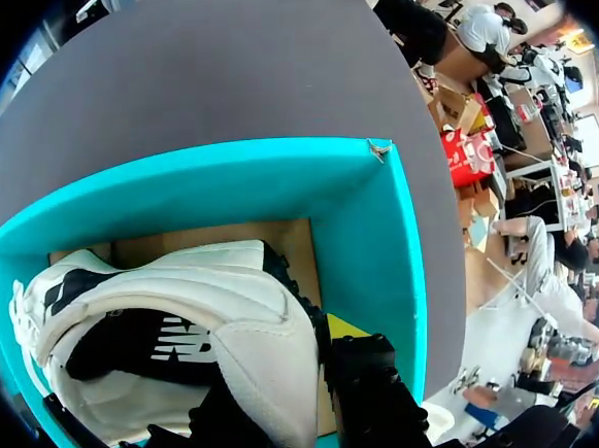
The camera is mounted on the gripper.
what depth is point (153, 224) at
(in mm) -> approx. 135mm
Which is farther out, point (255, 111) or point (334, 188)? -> point (255, 111)
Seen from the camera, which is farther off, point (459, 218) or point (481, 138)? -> point (481, 138)
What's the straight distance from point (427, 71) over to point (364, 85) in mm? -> approx. 1410mm
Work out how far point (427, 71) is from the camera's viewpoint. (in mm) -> approx. 1041mm
